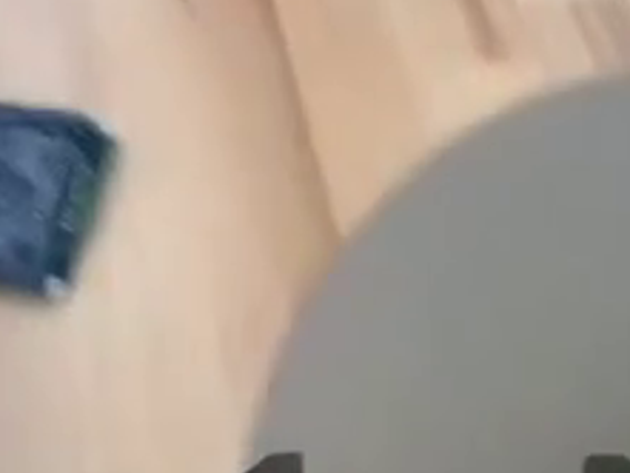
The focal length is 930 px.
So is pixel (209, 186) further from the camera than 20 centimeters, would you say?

yep

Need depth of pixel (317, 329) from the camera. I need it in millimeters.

288

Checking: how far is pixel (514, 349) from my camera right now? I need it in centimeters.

29.0

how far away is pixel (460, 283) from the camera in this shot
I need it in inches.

11.8

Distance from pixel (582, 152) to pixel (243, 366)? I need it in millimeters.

146

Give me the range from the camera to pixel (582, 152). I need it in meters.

0.331

